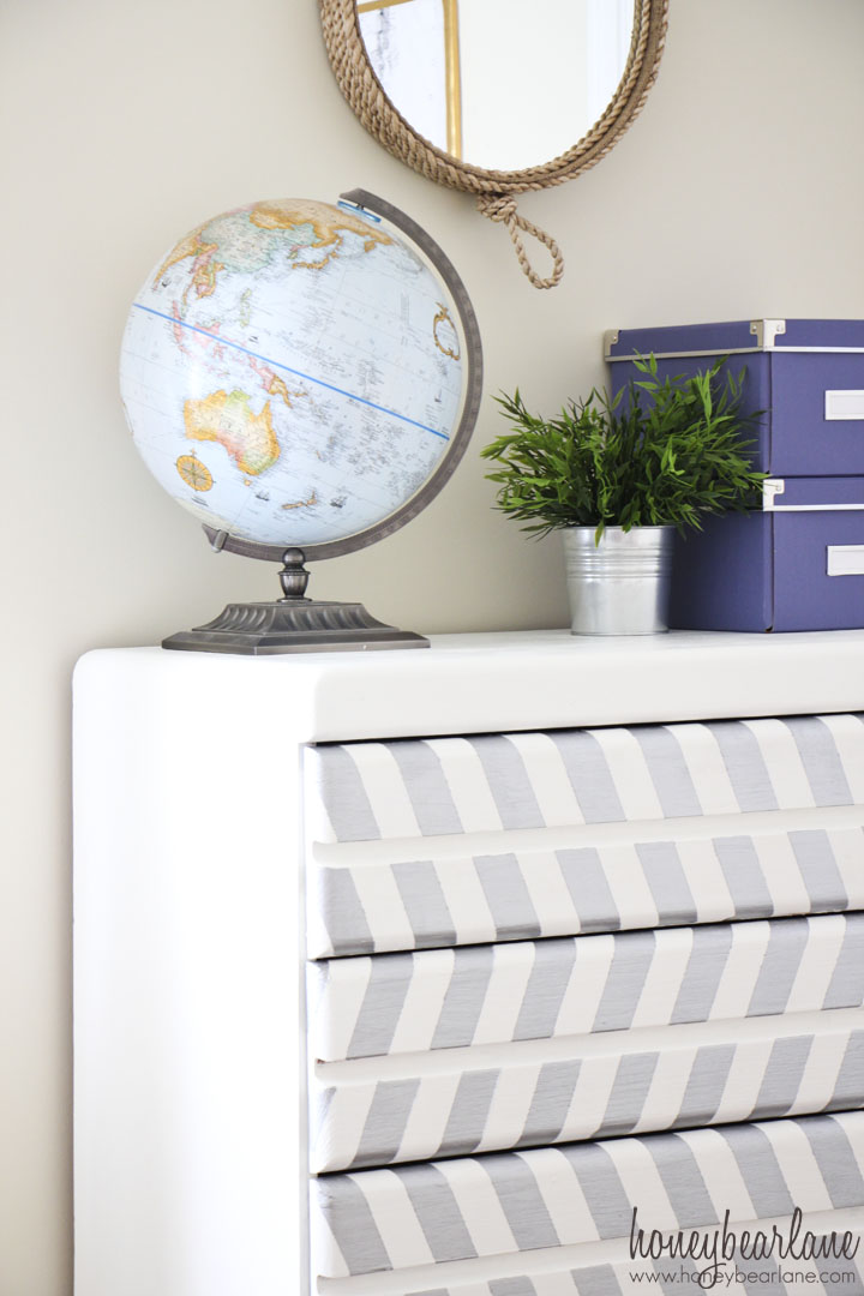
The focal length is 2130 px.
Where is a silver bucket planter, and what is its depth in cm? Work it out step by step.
Location: (618, 580)
Edges: (612, 634), (624, 532)
Size in pixels = √((624 - 612)² + (634 - 532)²) = 103 px
Real size ≈ 9.4 cm
Depth = focal length · real size / size in pixels = 2130 · 9.4 / 103 = 194.4 cm
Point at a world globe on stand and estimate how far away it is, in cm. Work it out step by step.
Location: (299, 395)
Edges: (276, 652), (315, 201)
Size in pixels = √((315 - 276)² + (652 - 201)²) = 453 px
Real size ≈ 38.6 cm
Depth = focal length · real size / size in pixels = 2130 · 38.6 / 453 = 181.5 cm
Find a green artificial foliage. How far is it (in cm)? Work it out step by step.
Location: (629, 456)
Edges: (489, 477), (750, 438)
Size in pixels = √((750 - 489)² + (477 - 438)²) = 264 px
Real size ≈ 24.6 cm
Depth = focal length · real size / size in pixels = 2130 · 24.6 / 264 = 198.5 cm
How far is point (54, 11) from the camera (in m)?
2.00
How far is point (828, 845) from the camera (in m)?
1.72
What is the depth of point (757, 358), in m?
1.99
